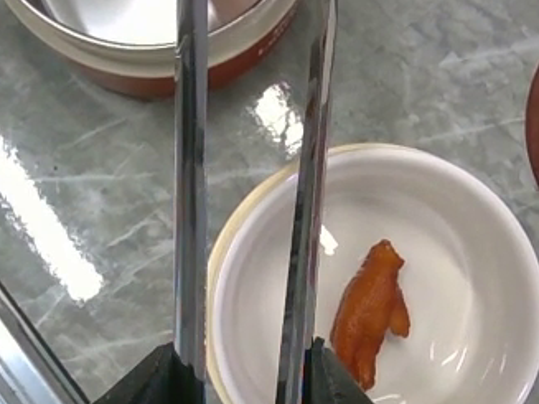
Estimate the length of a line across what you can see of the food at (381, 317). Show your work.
Real size ≈ 2.7 cm
Endpoints: (345, 295), (408, 335)
Size in pixels = √((408 − 345)² + (335 − 295)²) = 75 px
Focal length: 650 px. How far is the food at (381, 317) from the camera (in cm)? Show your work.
Distance = focal length × real size ÷ size in pixels = 650 × 2.7 ÷ 75 = 23.4 cm
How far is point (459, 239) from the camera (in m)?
0.240
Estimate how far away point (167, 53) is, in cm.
20.6
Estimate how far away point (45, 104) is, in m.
0.258
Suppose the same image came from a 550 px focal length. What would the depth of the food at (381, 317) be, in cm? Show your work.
Distance = focal length × real size ÷ size in pixels = 550 × 2.7 ÷ 75 = 19.8 cm
